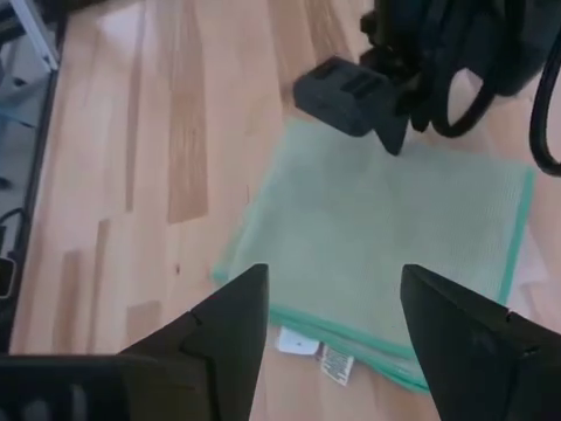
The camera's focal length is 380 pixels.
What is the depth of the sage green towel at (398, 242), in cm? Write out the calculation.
Real span ≈ 22.2 cm
Edges: (266, 178), (507, 296)
Span in pixels = √((507 − 266)² + (296 − 178)²) = 268 px
Depth = focal length × real span / span in pixels = 380 × 22.2 / 268 = 31.5 cm
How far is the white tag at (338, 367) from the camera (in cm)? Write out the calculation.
Real span ≈ 2.2 cm
Edges: (322, 359), (349, 372)
Span in pixels = √((349 − 322)² + (372 − 359)²) = 30 px
Depth = focal length × real span / span in pixels = 380 × 2.2 / 30 = 27.9 cm
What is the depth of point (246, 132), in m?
0.393
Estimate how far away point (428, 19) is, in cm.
21.2
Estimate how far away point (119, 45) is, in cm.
51.7
